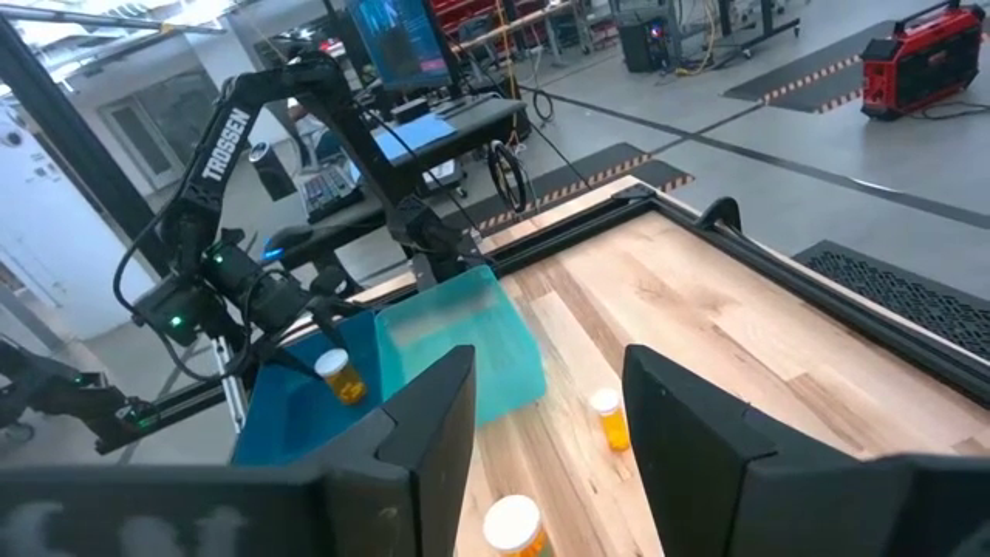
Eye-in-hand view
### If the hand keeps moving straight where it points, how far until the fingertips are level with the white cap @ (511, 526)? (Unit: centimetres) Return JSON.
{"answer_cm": 20.3}

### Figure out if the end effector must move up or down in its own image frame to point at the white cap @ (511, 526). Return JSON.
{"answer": "down"}

